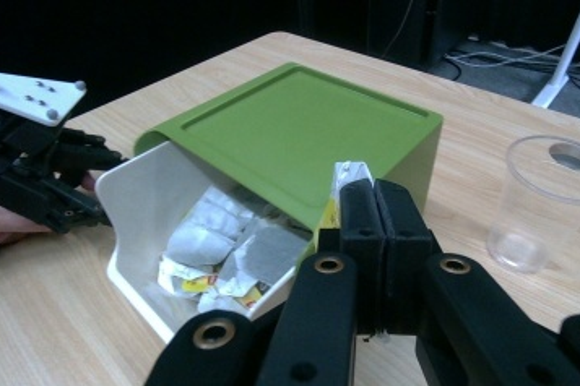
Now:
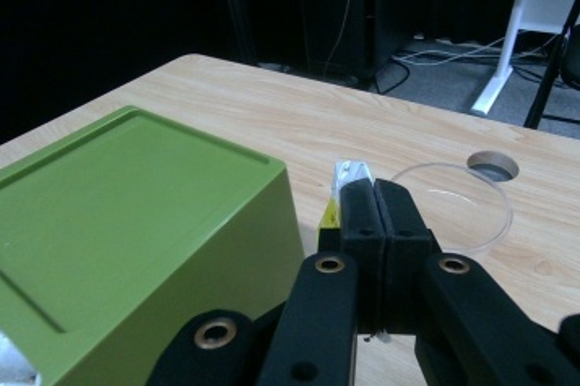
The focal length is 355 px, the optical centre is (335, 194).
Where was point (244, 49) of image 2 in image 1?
[305, 34]
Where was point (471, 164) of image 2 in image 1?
[552, 153]
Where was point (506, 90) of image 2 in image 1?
[559, 98]
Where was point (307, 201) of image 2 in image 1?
hidden
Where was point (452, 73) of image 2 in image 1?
[504, 77]
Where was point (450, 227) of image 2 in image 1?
[538, 201]
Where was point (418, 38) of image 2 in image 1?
[472, 39]
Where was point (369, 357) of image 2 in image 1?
hidden
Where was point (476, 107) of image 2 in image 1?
hidden
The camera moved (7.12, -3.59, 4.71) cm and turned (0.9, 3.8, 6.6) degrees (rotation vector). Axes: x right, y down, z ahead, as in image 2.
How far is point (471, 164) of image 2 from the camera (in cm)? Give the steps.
Same point in image 1: (552, 153)
Lens distortion: small
Corrected for the turn = (552, 153) rotated by (-0.9, -3.8, -6.6) degrees = (515, 138)
Parallax in x = 515 - 471 = 44 px
Pixels from centre = 515 - 335 = 180 px
Depth = (focal length * move right - pixels from centre * move ahead) / parallax = (355 * 7.12 - 180 * 4.71) / 44 = (2527.6 - 847.8) / 44 = 1679.8 / 44 = 38.2 cm
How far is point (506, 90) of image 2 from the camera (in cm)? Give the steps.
Same point in image 1: (559, 98)
Lens distortion: small
Corrected for the turn = (559, 98) rotated by (-0.9, -3.8, -6.6) degrees = (515, 85)
Parallax in x = 515 - 506 = 9 px, too small to triangulate
Depth ~ 165.2 cm
